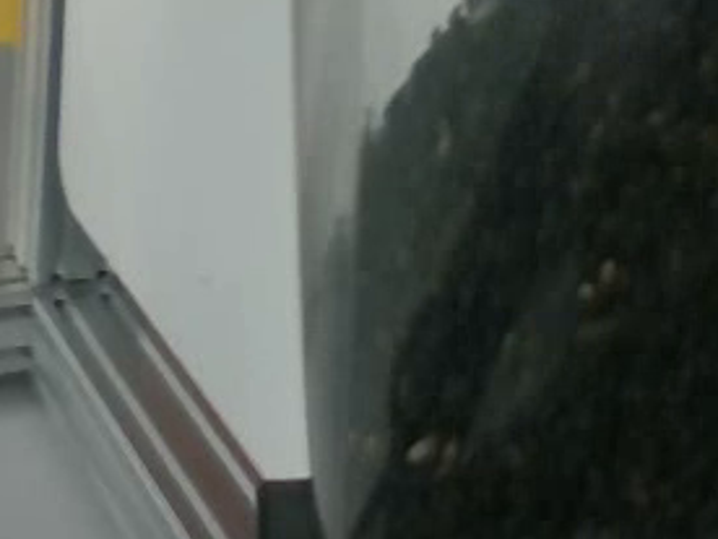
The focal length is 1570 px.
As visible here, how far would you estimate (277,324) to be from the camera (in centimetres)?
55.3

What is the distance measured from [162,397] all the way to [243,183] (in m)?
0.321

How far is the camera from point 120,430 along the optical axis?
83.9 centimetres

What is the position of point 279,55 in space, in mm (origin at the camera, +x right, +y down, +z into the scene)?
(-26, -71, 524)

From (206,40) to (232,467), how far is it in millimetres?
301

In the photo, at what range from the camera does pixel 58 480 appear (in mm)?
873

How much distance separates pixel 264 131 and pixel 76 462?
1.292ft

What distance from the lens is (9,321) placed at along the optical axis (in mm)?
936

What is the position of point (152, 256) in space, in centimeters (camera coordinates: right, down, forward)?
(-8.7, -0.6, 66.0)

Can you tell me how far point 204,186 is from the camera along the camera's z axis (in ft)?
1.961

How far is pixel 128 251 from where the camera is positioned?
0.686 meters

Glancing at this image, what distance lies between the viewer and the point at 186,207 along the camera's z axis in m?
0.617

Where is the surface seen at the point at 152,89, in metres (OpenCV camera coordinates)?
(-0.084, -0.073, 0.635)

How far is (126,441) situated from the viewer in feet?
2.732

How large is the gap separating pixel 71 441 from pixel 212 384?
0.993 feet

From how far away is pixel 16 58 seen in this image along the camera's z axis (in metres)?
0.912
